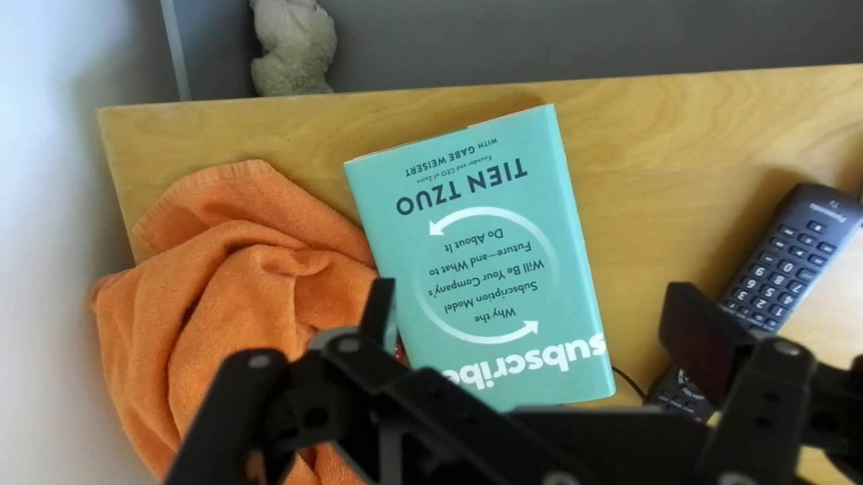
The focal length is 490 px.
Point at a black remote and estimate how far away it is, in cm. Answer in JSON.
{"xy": [813, 226], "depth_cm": 33.8}
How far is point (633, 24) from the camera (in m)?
0.541
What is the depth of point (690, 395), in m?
0.393
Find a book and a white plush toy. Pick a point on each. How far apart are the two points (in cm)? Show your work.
Book: pixel (466, 197), depth ≈ 37.0 cm
White plush toy: pixel (294, 27), depth ≈ 53.1 cm
Difference across the image ≈ 26.3 cm
Depth difference = 53.1 - 37.0 = 16.1 cm
Total distance = sqrt(difference across the image^2 + depth difference^2) = sqrt(26.3^2 + 16.1^2) = 30.8 cm
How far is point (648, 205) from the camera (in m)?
0.376
